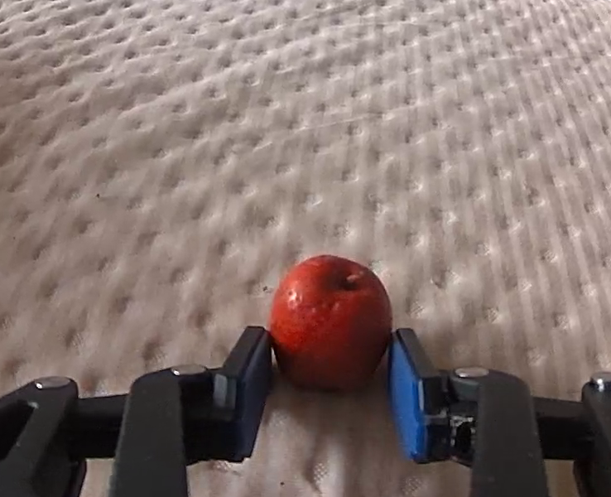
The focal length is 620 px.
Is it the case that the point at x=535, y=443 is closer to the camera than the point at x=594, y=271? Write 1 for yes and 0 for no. 1
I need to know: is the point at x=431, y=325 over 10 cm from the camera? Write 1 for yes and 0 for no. 1
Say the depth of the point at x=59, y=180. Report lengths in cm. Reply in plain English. Close to 22.3 cm.
